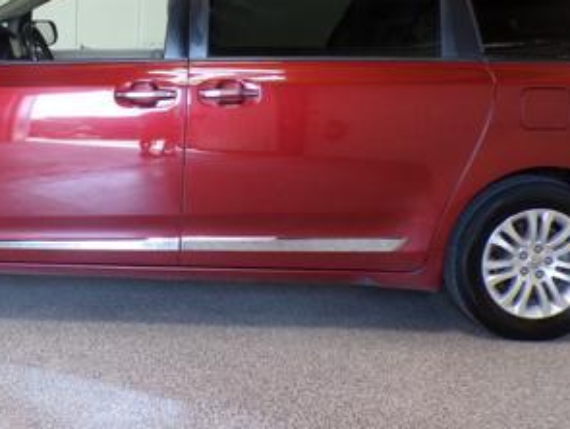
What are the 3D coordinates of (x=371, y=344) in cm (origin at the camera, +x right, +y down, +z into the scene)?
(31, 47, 288)

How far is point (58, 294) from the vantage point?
3.14 meters

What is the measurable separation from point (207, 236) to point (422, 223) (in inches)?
30.3

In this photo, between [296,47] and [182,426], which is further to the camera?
[296,47]

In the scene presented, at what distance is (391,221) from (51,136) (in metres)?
1.25

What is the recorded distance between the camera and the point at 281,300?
3277 millimetres

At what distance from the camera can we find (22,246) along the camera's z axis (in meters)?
2.67

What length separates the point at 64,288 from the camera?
3.22 m

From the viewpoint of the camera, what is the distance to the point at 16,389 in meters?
2.31

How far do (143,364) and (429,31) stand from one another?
5.04ft

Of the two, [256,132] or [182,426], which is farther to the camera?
[256,132]

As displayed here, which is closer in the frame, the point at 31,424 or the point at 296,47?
the point at 31,424

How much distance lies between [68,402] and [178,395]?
33 centimetres

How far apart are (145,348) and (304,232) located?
2.28ft

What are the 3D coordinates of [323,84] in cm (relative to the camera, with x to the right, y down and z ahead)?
(13, -46, 262)

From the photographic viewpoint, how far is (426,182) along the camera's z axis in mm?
2748

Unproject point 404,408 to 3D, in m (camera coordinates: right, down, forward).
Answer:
(0.35, 0.57, 2.41)

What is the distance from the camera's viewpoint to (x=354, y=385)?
100 inches

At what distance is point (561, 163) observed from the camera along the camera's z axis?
2804 mm

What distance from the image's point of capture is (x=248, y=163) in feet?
8.66

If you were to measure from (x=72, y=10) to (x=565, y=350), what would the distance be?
2.28 metres
